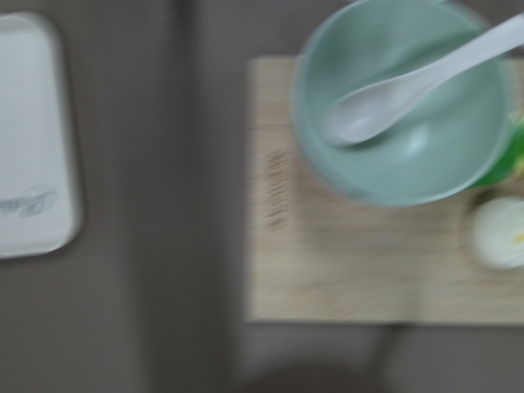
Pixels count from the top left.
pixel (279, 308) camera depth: 34.7cm
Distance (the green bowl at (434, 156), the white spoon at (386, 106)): 5.0cm
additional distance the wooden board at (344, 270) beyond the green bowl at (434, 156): 7.4cm
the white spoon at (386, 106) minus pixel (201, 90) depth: -8.2cm
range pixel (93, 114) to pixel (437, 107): 29.9cm
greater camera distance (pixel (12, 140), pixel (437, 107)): pixel (12, 140)
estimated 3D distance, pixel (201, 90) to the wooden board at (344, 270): 21.3cm
